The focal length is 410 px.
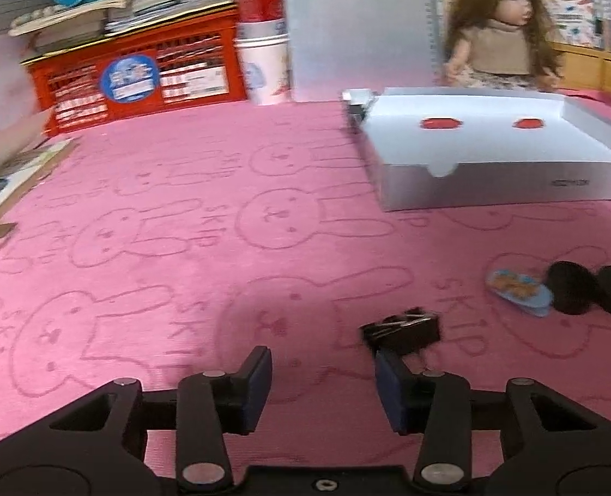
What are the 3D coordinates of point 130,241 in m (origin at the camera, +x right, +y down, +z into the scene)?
(-0.127, -0.005, 0.276)

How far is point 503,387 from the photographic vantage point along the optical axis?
0.155 metres

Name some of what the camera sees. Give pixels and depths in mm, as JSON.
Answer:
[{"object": "red crate", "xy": [138, 73], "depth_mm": 566}, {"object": "black binder clip", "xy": [402, 331], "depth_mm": 175}]

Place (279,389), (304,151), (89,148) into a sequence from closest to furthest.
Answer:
(279,389) < (304,151) < (89,148)

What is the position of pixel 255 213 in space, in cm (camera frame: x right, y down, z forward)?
(-3.6, -2.5, 29.0)

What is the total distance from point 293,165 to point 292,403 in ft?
0.772

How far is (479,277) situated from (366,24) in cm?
44.9

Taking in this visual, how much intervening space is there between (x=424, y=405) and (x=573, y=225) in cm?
23.1

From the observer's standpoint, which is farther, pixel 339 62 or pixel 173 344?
pixel 339 62

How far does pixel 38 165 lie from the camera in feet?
1.397

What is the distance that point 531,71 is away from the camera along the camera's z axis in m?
0.495

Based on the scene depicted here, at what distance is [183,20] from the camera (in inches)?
20.11

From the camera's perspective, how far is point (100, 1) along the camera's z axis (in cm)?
45.7

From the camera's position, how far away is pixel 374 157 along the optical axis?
0.944ft

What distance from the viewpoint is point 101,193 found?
0.354 meters

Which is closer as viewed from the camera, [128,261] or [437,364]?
[437,364]

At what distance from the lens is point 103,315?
0.214m
